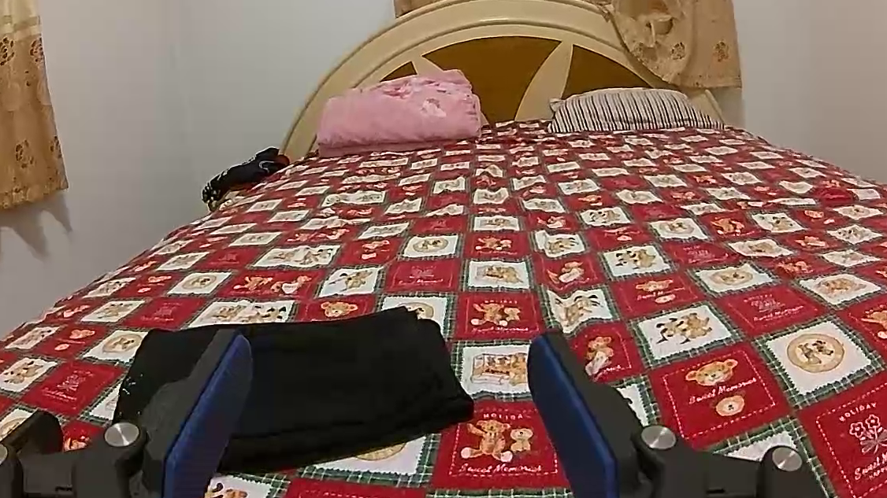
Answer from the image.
Need the farther of the arched cream headboard and the striped pillow seen at (602, 108) from the camera.
Answer:
the arched cream headboard
what depth is the pink pillow seen at (422, 108) at
Answer:
5.3 ft
The length of the pink pillow seen at (422, 108) is what?
Answer:
1.9 ft
Between the arched cream headboard seen at (528, 51) and the pink pillow seen at (422, 108), how far is it?
Answer:
1.8 ft
